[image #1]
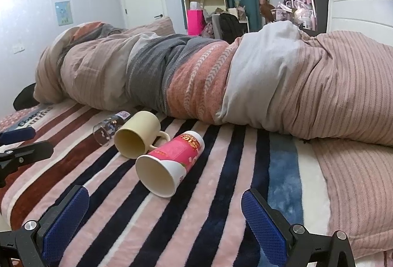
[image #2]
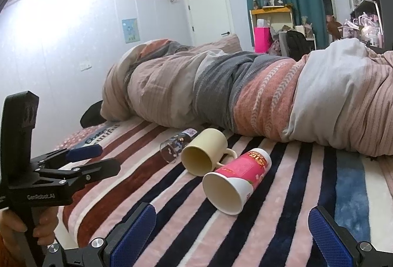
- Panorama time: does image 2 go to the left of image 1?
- yes
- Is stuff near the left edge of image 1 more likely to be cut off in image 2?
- no
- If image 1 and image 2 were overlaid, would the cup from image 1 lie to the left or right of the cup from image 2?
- left
